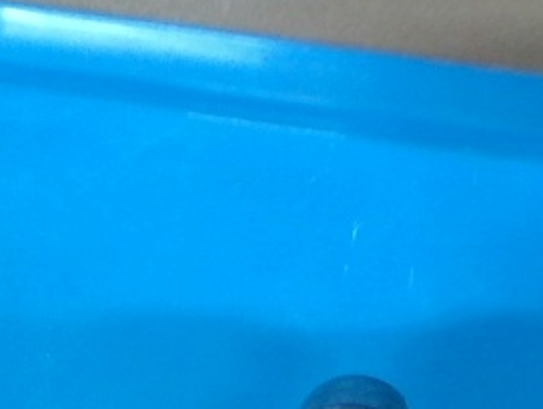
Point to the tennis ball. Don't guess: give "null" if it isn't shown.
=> null
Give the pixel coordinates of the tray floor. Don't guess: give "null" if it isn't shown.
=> 53,319
